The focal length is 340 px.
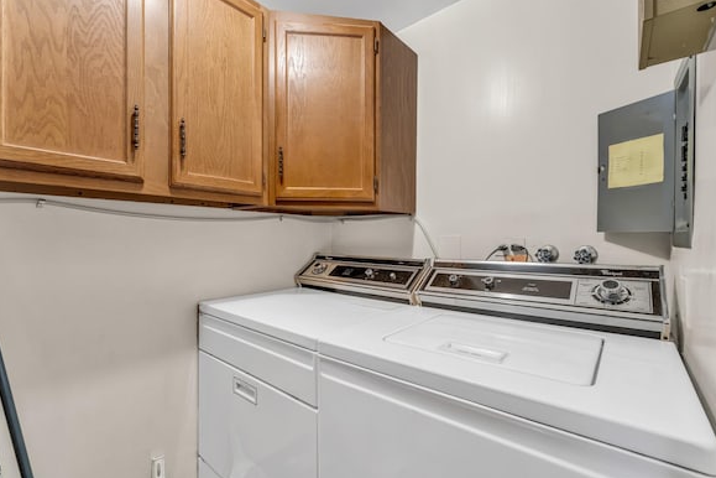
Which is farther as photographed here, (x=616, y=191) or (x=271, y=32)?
(x=271, y=32)

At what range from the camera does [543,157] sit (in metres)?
1.43

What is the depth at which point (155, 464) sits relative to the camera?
1478 mm

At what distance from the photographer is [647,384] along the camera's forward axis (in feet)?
2.22

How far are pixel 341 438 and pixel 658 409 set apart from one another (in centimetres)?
73

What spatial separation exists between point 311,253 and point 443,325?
1.20m

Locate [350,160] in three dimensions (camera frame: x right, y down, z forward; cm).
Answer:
(-3, -36, 157)

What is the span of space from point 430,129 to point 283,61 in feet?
2.59

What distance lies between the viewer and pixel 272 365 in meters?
1.19

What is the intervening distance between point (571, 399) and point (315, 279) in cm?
153

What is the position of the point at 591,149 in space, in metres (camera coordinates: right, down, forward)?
(0.92, -0.35, 1.30)

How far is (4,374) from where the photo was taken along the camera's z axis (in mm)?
1102

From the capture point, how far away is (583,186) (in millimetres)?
1327

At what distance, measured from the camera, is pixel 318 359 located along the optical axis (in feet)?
3.39

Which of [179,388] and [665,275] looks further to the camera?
[179,388]

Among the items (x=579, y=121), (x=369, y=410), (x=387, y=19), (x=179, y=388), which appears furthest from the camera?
(x=387, y=19)

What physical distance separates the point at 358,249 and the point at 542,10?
1478 millimetres

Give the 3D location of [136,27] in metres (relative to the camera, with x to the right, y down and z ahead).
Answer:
(-0.71, -0.68, 1.14)

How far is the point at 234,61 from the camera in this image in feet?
4.67

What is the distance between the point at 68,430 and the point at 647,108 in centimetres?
238

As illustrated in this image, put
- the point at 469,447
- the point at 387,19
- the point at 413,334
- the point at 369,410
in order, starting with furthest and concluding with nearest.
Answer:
the point at 387,19 > the point at 413,334 > the point at 369,410 > the point at 469,447

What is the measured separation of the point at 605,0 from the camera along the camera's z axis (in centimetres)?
128
